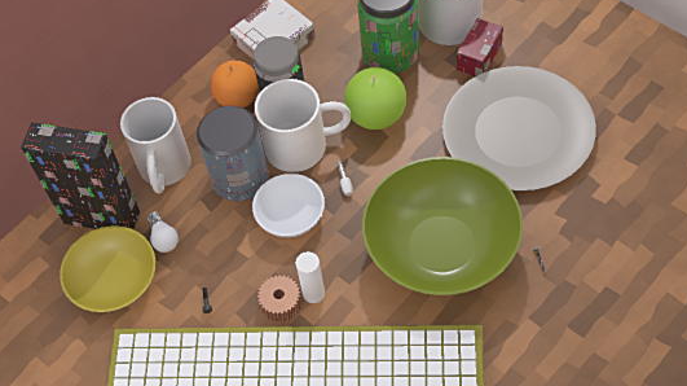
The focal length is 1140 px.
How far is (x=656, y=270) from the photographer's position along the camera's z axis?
1344mm

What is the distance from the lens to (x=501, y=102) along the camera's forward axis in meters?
1.483

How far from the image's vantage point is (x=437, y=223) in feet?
4.577

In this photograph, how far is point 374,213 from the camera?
4.493 ft

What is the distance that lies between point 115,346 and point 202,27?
32.45 inches

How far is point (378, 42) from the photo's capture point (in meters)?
1.467

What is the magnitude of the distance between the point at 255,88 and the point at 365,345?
0.386 m

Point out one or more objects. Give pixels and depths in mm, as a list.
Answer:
- bowl (108, 268): 1396 mm
- jar (388, 21): 1433 mm
- box (80, 176): 1321 mm

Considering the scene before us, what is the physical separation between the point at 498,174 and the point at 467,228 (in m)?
0.084

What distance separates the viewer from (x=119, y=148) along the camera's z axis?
4.909 ft

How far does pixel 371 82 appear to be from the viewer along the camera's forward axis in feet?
4.691

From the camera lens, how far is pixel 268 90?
1421 millimetres

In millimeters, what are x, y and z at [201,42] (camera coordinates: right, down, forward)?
(-253, -268, 2025)

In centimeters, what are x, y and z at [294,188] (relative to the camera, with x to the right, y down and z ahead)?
(-6.2, -0.6, 142.9)
